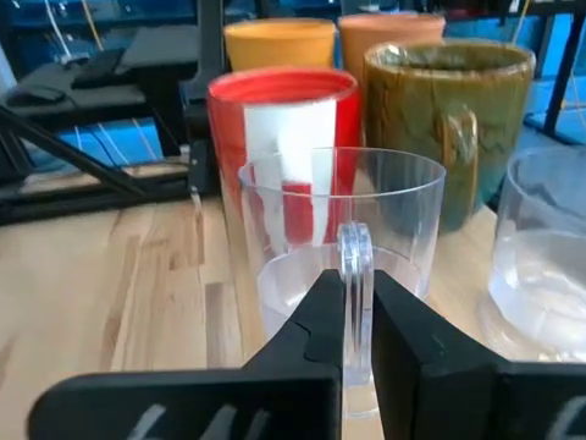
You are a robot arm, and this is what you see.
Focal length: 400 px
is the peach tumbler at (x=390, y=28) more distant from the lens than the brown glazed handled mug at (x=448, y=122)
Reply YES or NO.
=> YES.
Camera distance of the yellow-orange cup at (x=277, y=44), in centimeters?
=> 27.9 cm.
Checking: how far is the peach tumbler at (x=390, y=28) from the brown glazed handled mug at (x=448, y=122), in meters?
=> 0.127 m.
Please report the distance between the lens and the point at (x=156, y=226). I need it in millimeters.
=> 594 mm.
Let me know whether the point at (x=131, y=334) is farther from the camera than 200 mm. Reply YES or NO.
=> YES.
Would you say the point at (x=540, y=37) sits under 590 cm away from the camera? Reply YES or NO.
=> YES.
